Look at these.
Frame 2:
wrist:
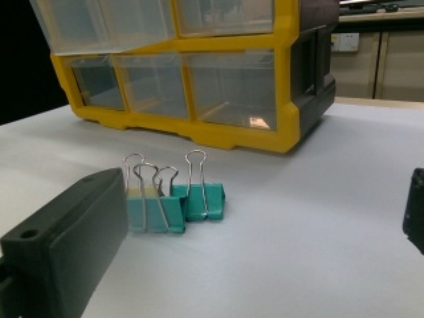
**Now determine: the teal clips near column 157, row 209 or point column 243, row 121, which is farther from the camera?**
point column 243, row 121

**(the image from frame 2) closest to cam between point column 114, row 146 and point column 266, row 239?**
point column 266, row 239

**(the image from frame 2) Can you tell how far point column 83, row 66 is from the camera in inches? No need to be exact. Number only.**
17

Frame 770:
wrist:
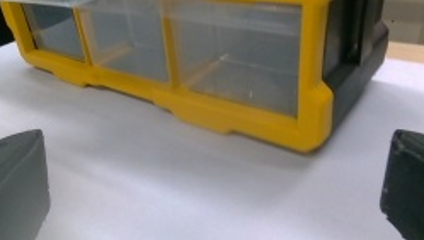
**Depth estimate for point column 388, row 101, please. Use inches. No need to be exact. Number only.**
13

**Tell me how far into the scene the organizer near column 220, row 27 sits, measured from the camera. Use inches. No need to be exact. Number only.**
11

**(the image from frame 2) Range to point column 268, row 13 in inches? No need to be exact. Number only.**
10

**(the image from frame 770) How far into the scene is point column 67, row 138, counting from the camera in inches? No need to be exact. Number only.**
12

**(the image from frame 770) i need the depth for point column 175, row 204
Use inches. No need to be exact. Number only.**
9

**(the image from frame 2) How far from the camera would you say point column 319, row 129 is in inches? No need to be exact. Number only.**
14

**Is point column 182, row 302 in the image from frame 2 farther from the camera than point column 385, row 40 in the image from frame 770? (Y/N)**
N

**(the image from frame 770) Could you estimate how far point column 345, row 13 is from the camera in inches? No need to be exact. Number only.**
10

